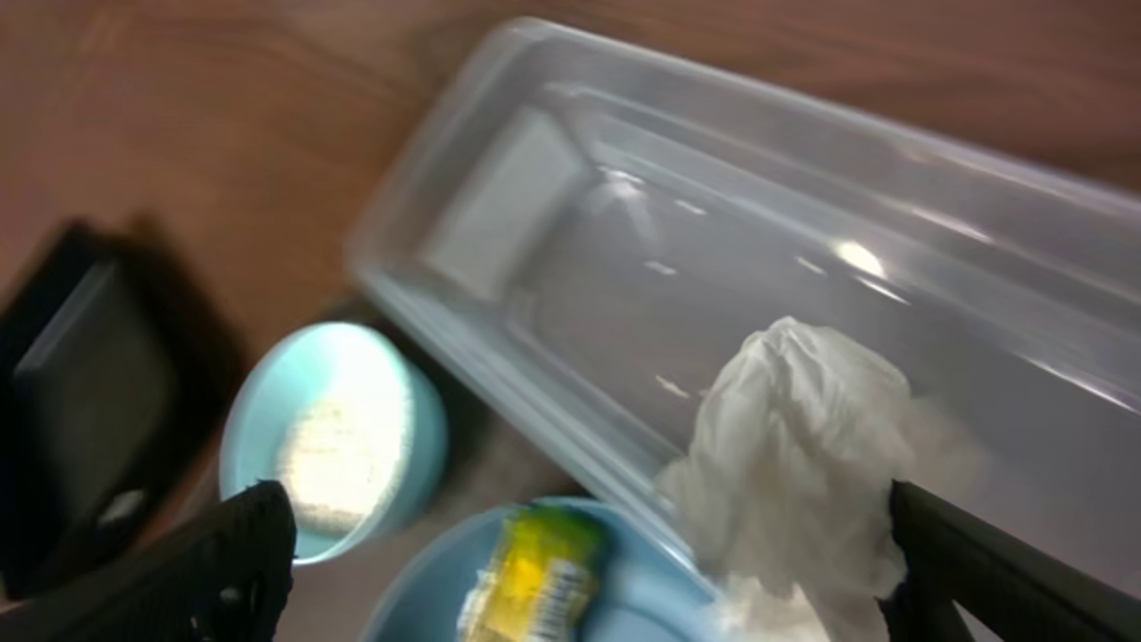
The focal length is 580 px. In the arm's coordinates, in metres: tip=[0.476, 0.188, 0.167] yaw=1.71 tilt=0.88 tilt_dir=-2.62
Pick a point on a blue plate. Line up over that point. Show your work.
Blue plate: at (651, 598)
Spot straight below the gripper: (676, 534)
Offset right in the image ~ -0.035 m
Offset up in the image ~ -0.024 m
Image right, in the arm's axes = (cos(yaw), sin(yaw)) = (cos(1.71), sin(1.71)) = (-0.139, 0.990)
Image up, in the arm's axes = (-sin(yaw), cos(yaw)) = (-0.990, -0.139)
Move = offset right * image right + offset up * image up = -0.035 * (-0.139, 0.990) + (-0.024) * (-0.990, -0.139) = (0.029, -0.031) m
Goal = tip + move = (0.476, 0.188) + (0.029, -0.031) = (0.505, 0.157) m
Length of the move = sqrt(0.029**2 + (-0.031)**2) = 0.042 m
Lined up to begin with (within 0.02 m)? 0.042 >= 0.02, so no
